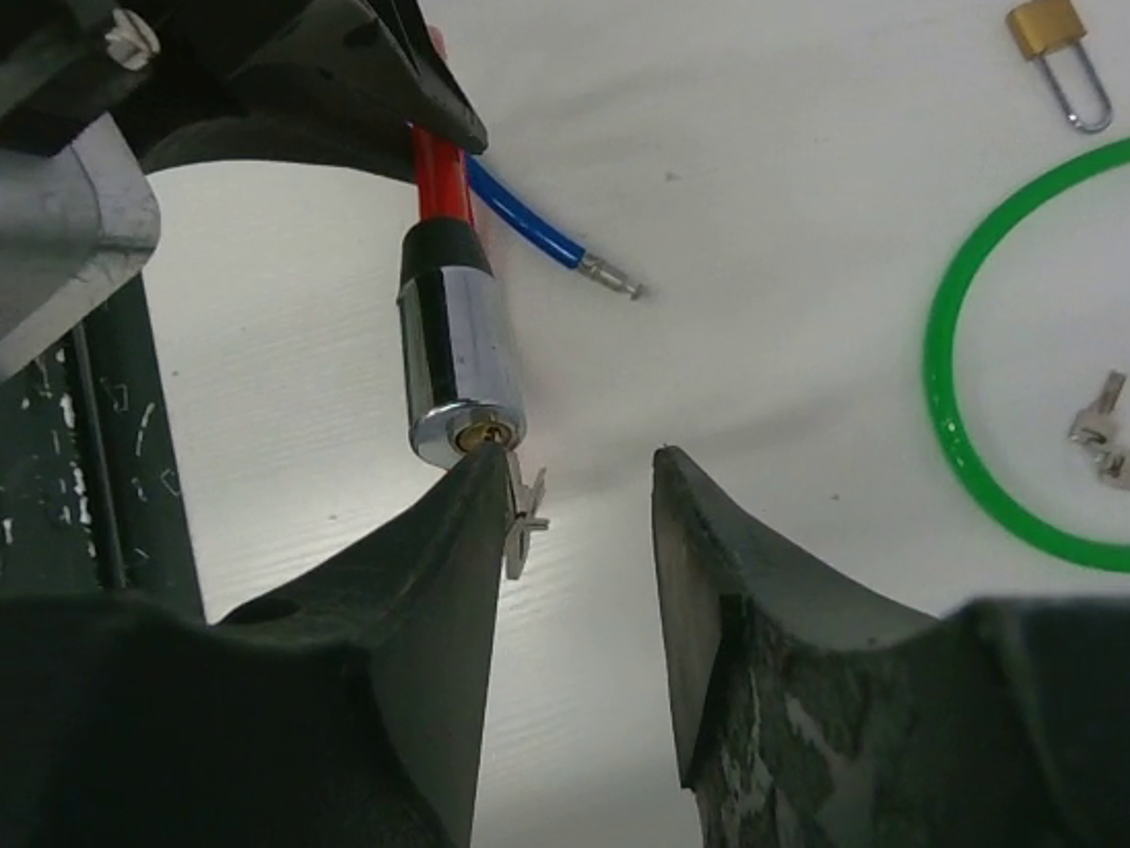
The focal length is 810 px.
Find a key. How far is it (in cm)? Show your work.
Location: (1095, 428)
Endpoints: (1088, 445), (1117, 372)
Span in the image = √((1117 − 1088)² + (445 − 372)²) = 79 px
True span ≈ 3.8 cm
Distance from the camera = focal length × true span ÷ span in the image = 810 × 3.8 ÷ 79 = 39.0 cm
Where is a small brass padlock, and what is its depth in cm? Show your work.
Location: (1044, 25)
Endpoints: (1033, 1), (1098, 130)
Span in the image = √((1098 − 1033)² + (130 − 1)²) = 144 px
True span ≈ 7.2 cm
Distance from the camera = focal length × true span ÷ span in the image = 810 × 7.2 ÷ 144 = 40.5 cm
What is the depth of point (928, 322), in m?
0.378
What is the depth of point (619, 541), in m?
0.369
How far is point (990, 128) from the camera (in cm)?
40.0
